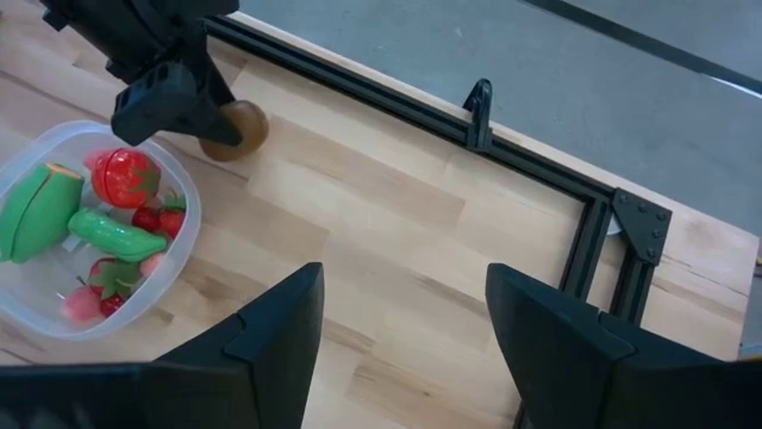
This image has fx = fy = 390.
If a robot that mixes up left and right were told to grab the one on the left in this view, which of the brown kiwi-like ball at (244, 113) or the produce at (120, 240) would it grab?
the brown kiwi-like ball
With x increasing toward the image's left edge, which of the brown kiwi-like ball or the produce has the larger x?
the produce
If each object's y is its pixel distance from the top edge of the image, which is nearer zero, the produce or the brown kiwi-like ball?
the brown kiwi-like ball
